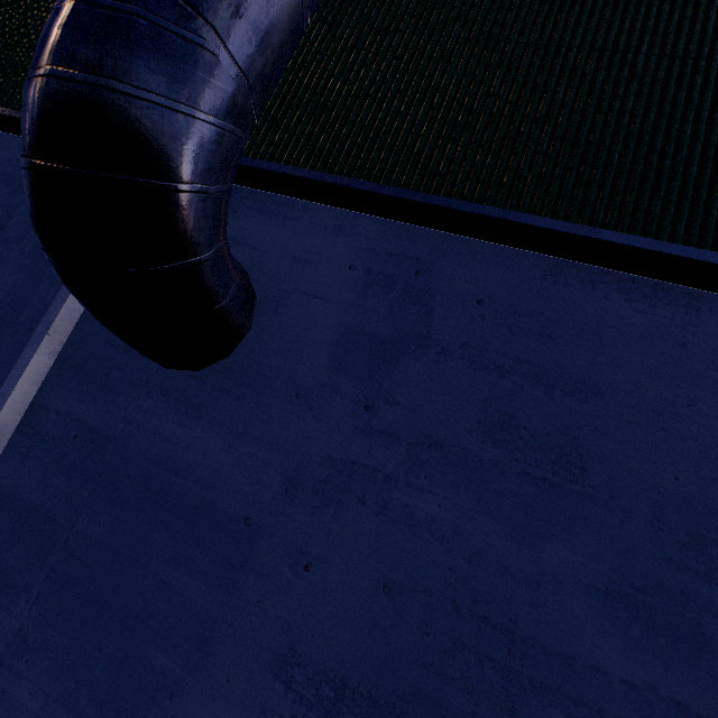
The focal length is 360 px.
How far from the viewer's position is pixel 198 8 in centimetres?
168

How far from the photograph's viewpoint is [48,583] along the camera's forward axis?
243cm

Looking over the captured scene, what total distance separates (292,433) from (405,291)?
1.28m

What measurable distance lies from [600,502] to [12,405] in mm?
4102

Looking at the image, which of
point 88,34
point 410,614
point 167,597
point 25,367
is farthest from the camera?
point 25,367

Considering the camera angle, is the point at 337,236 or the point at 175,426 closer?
the point at 175,426

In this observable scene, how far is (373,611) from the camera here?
2.08 metres

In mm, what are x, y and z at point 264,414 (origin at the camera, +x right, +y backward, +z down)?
(-664, -2514, 389)

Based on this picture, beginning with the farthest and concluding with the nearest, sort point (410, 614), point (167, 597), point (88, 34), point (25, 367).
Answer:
point (25, 367) > point (167, 597) > point (410, 614) > point (88, 34)

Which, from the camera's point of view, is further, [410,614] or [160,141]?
[410,614]

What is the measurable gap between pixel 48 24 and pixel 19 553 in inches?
125

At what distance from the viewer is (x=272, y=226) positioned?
294 cm

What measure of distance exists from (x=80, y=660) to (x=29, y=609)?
52cm

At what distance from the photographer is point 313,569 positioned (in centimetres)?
219

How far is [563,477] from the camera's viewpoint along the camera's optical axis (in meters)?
2.12

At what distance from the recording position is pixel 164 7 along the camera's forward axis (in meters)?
1.61

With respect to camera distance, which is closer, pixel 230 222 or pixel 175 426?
pixel 175 426

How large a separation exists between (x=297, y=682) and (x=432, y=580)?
957 mm

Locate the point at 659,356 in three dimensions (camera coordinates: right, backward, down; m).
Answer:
(1.85, -2.21, -0.02)

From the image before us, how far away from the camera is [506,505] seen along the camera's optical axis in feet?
6.97

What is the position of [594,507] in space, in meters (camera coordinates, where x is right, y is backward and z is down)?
(1.34, -2.05, 0.85)

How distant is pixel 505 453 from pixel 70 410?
10.4 feet

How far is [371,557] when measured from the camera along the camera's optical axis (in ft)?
7.09
